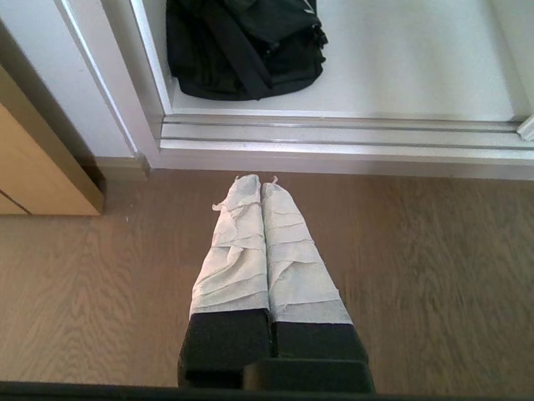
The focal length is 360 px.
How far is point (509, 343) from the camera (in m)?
0.651
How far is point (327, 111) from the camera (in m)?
0.789
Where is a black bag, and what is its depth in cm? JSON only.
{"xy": [245, 43], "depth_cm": 70.5}
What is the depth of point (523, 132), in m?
0.730
